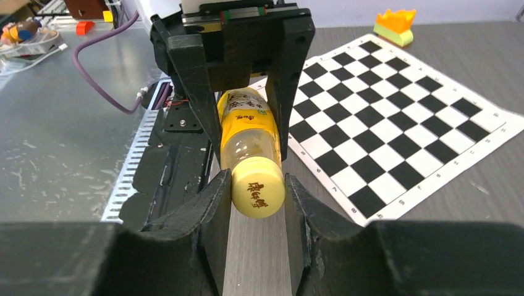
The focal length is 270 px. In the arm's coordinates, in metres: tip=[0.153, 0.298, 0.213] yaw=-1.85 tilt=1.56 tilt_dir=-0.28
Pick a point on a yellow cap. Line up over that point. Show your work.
Yellow cap: at (257, 184)
Where the gripper would land: (258, 178)
Offset right in the image ≈ 0.000 m
Offset up in the image ≈ -0.008 m
Image right, in the arm's axes = (cos(yaw), sin(yaw)) = (cos(-1.85), sin(-1.85)) = (-0.276, -0.961)
Image up, in the arm's axes = (-sin(yaw), cos(yaw)) = (0.961, -0.276)
Move = offset right · image right + offset up · image up = 0.000 · (-0.276, -0.961) + (-0.008) · (0.961, -0.276) = (-0.008, 0.002) m
Target = tip + move = (0.153, 0.298) + (-0.008, 0.002) = (0.145, 0.300) m
Length of the move = √((-0.008)² + 0.002²) = 0.008 m
Lined up already (within 0.02 m)? 0.008 < 0.02, so yes
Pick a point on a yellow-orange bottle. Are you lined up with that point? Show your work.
Yellow-orange bottle: at (249, 145)
Where the gripper would land: (258, 178)
Offset right in the image ≈ -0.006 m
Offset up in the image ≈ 0.028 m
Image right, in the arm's axes = (cos(yaw), sin(yaw)) = (cos(-1.85), sin(-1.85)) = (-0.276, -0.961)
Image up, in the arm's axes = (-sin(yaw), cos(yaw)) = (0.961, -0.276)
Move = offset right · image right + offset up · image up = -0.006 · (-0.276, -0.961) + 0.028 · (0.961, -0.276) = (0.029, -0.002) m
Target = tip + move = (0.153, 0.298) + (0.029, -0.002) = (0.182, 0.296) m
Length of the move = √(0.029² + (-0.002)²) = 0.029 m
Lined up (within 0.02 m)? 0.029 ≥ 0.02, so no
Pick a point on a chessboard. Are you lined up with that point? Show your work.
Chessboard: at (393, 127)
Where the gripper would land: (258, 178)
Offset right in the image ≈ 0.199 m
Offset up in the image ≈ 0.212 m
Image right, in the arm's axes = (cos(yaw), sin(yaw)) = (cos(-1.85), sin(-1.85)) = (-0.276, -0.961)
Image up, in the arm's axes = (-sin(yaw), cos(yaw)) = (0.961, -0.276)
Move = offset right · image right + offset up · image up = 0.199 · (-0.276, -0.961) + 0.212 · (0.961, -0.276) = (0.149, -0.250) m
Target = tip + move = (0.153, 0.298) + (0.149, -0.250) = (0.302, 0.048) m
Length of the move = √(0.149² + (-0.250)²) = 0.291 m
Lined up (within 0.02 m)? 0.291 ≥ 0.02, so no
